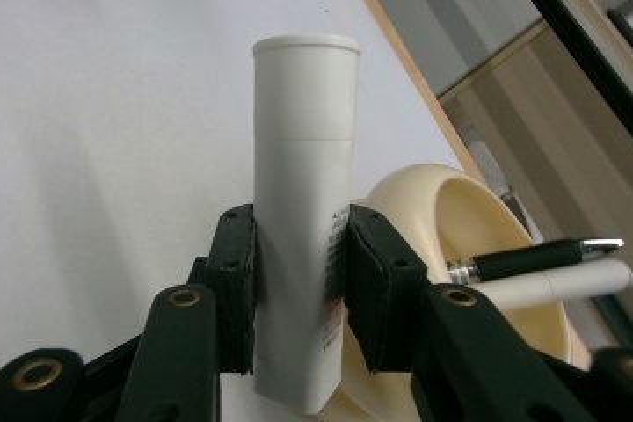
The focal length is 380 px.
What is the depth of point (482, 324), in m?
0.06
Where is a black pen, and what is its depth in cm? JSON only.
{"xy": [542, 257], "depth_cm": 15.5}
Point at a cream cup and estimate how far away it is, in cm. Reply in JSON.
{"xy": [456, 218], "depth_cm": 18.1}
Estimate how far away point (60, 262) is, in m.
0.15
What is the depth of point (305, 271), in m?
0.09
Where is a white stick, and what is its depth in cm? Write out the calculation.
Position in the image: (572, 283)
Edge pixels: (550, 270), (556, 301)
Size in pixels = √((556 − 550)² + (301 − 270)²) = 32 px
True size ≈ 1.2 cm
Distance from the camera = focal length × true size ÷ size in pixels = 380 × 1.2 ÷ 32 = 14.2 cm
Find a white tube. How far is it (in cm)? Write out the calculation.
Position in the image: (303, 218)
Edge pixels: (257, 225), (345, 225)
Size in pixels = 345 − 257 = 88 px
True size ≈ 2.0 cm
Distance from the camera = focal length × true size ÷ size in pixels = 380 × 2.0 ÷ 88 = 8.6 cm
